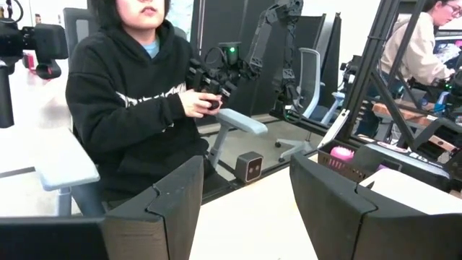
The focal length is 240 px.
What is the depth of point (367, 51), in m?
0.657
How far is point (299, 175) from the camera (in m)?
0.096
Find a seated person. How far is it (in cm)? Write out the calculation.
Position in the image: (141, 108)
Endpoints: (72, 118), (192, 55)
Span in pixels = √((192 - 72)² + (118 - 55)²) = 136 px
Physical span ≈ 34.3 cm
Depth = focal length × physical span / span in pixels = 240 × 34.3 / 136 = 60.5 cm
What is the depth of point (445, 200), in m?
0.364
